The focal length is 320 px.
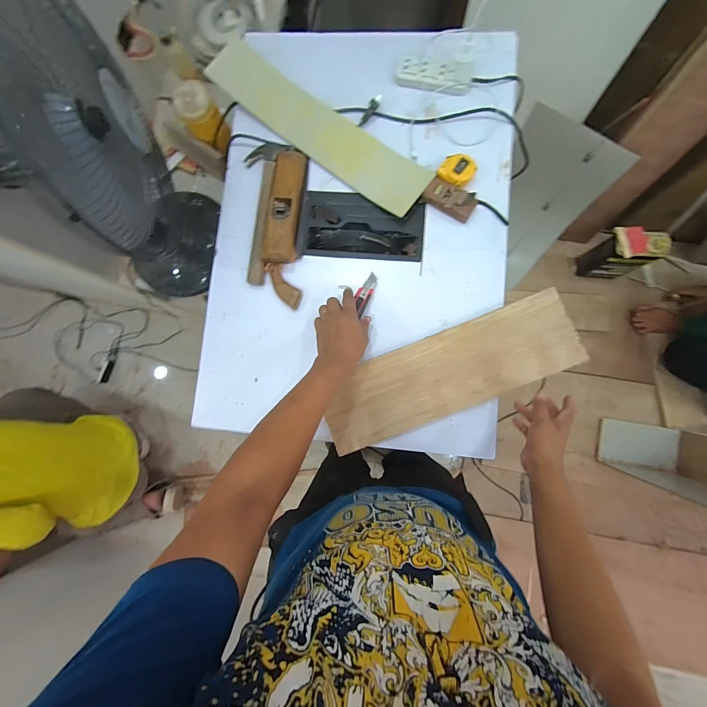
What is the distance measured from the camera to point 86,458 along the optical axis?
108.6 centimetres

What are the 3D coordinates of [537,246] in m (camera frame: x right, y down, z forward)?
(0.745, -0.433, 1.289)

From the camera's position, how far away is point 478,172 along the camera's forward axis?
65.1 cm

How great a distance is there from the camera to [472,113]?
0.649 meters

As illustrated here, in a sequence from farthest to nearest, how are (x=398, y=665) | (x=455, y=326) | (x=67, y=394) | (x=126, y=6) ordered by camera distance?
(x=67, y=394) → (x=126, y=6) → (x=455, y=326) → (x=398, y=665)

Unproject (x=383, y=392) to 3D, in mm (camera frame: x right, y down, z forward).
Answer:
(57, 76, 615)

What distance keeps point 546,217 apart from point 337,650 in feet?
4.755

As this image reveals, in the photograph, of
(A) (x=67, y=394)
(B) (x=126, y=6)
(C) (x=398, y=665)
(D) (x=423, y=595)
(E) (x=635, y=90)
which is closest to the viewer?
(C) (x=398, y=665)

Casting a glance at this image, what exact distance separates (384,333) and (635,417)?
1.368 metres

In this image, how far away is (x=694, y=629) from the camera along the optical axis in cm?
125.9

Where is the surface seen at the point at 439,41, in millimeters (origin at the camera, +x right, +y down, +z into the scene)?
(180, -657, 670)

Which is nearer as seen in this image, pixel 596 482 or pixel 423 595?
pixel 423 595

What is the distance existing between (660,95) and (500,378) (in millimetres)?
930

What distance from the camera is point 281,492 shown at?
1.267 ft

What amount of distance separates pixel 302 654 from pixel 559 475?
1.441ft

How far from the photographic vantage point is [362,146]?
2.228 ft

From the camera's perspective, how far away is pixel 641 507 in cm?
129.9

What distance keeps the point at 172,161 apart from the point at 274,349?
65.4cm

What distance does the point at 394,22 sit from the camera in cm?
103.1

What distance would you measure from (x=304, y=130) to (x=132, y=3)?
0.580 metres

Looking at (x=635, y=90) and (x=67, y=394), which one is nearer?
(x=635, y=90)

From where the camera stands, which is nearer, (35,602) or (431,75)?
(431,75)

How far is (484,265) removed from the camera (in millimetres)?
644
